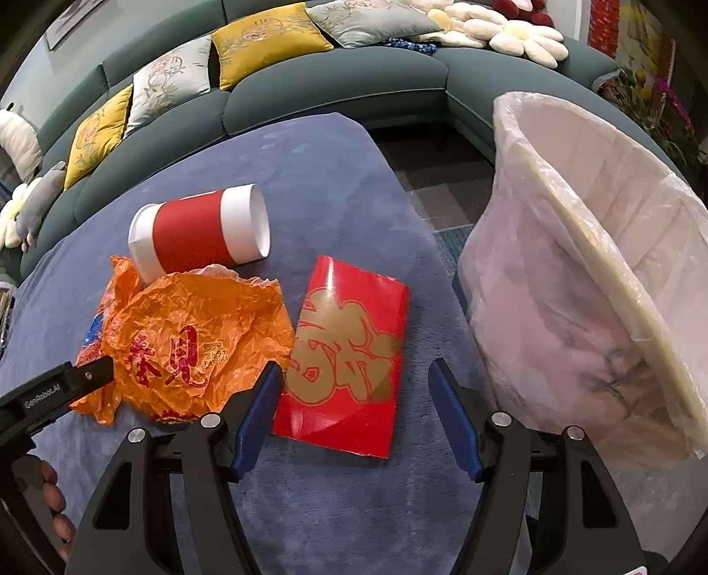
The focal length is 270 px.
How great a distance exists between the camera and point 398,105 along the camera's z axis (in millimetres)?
680

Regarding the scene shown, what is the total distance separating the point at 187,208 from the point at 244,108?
2.290 ft

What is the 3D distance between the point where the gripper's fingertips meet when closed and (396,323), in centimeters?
3.1

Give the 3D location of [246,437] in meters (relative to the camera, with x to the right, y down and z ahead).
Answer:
(-0.033, 0.043, 0.072)

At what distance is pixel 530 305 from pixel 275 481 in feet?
0.481

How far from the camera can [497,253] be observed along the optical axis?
11.9 centimetres

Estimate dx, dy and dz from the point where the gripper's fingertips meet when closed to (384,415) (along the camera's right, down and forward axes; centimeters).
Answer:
(1.2, 1.8, -1.1)

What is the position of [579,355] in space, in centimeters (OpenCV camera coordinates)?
(8.2, 2.1, 7.4)

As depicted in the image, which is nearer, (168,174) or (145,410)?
(145,410)

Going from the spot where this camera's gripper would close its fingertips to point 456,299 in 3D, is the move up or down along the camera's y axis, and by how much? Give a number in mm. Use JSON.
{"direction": "up", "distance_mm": 35}

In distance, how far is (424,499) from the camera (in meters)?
0.102

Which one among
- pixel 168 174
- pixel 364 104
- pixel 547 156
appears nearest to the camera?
pixel 547 156

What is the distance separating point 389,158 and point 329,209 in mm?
884

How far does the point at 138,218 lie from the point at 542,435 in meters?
0.239

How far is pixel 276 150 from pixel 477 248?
0.240 metres

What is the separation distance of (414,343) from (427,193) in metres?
0.803

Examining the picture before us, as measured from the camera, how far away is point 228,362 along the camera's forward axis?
0.123 meters

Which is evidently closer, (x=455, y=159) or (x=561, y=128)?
(x=561, y=128)

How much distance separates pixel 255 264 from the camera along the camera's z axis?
7.24 inches

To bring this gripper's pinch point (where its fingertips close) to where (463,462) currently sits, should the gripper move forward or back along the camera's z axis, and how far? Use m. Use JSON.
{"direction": "back", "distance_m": 0.060}

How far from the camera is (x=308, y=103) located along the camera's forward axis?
620 millimetres

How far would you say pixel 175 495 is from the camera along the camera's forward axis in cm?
10.7

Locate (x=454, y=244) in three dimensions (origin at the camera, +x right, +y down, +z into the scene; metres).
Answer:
(0.271, -0.144, 0.715)

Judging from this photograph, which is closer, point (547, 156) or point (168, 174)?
point (547, 156)

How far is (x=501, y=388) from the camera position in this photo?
128 mm

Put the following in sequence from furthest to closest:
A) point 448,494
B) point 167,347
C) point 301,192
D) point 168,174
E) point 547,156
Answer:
point 168,174 > point 301,192 > point 547,156 > point 167,347 > point 448,494

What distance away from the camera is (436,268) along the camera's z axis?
0.167 meters
